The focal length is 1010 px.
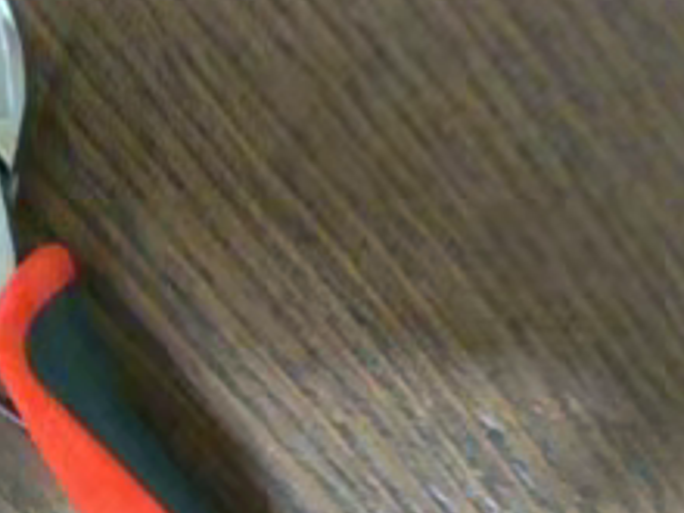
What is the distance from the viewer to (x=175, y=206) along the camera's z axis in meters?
0.11

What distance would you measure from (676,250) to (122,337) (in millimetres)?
63

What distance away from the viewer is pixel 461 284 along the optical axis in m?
0.12

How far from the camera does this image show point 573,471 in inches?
4.66

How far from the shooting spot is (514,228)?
11.6 cm

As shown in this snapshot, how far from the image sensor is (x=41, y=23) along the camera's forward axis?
0.11 m

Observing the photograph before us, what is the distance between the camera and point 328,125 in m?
0.11

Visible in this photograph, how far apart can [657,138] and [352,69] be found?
3.5cm

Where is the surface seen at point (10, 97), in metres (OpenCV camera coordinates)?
(-0.034, -0.016, 0.103)

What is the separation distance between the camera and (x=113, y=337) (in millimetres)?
113

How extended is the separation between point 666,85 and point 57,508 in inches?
3.30

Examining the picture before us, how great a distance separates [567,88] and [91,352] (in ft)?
0.20

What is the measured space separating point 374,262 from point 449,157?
14mm

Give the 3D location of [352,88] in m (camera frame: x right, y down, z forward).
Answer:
(0.001, -0.018, 0.114)

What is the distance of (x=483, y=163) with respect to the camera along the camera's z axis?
0.378 ft

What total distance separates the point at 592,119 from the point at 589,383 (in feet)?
0.10

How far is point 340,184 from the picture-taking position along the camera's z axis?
11.4 cm

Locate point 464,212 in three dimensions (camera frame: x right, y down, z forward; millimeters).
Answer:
(13, -5, 115)
